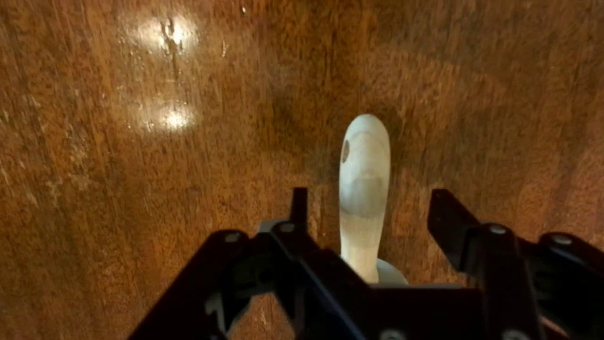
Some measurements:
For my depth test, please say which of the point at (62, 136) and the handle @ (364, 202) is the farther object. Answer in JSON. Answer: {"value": "point at (62, 136)"}
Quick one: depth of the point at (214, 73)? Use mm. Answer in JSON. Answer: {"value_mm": 171}
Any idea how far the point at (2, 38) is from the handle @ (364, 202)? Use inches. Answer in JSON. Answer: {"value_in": 7.3}
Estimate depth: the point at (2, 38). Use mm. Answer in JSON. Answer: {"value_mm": 162}
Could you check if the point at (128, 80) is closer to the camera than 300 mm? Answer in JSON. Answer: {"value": true}
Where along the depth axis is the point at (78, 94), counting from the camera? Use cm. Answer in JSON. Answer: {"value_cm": 17.3}
